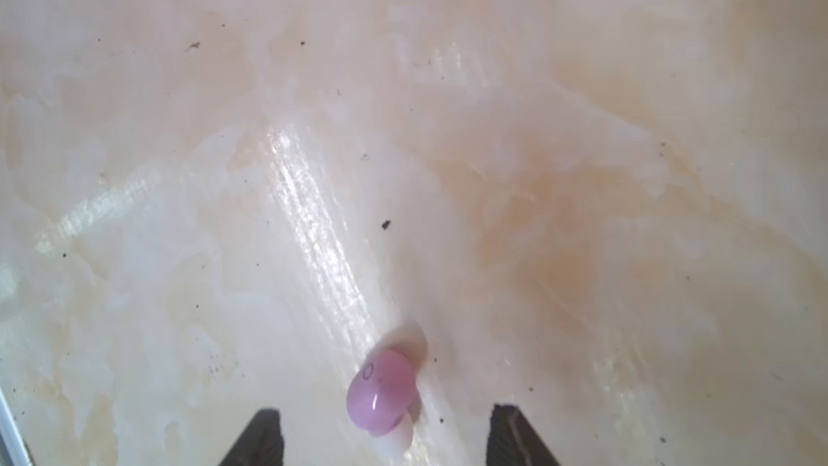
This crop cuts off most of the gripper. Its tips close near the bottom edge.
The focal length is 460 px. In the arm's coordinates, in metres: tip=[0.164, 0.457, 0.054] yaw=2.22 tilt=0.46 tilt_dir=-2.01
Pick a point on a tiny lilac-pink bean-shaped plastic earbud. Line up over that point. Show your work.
Tiny lilac-pink bean-shaped plastic earbud: pixel (381, 400)
Spot straight below the gripper: (412, 359)
Offset right in the image ≈ -0.007 m
Offset up in the image ≈ -0.007 m
Image right, in the arm's axes = (cos(yaw), sin(yaw)) = (cos(2.22), sin(2.22)) = (-0.605, 0.797)
Image up, in the arm's axes = (-sin(yaw), cos(yaw)) = (-0.797, -0.605)
Move = offset right × image right + offset up × image up = -0.007 × (-0.605, 0.797) + (-0.007) × (-0.797, -0.605) = (0.010, -0.001) m
Target = tip + move = (0.164, 0.457) + (0.010, -0.001) = (0.174, 0.456) m
Length of the move = √(0.010² + (-0.001)²) = 0.010 m
Already lined up (within 0.02 m)? 0.010 < 0.02, so yes
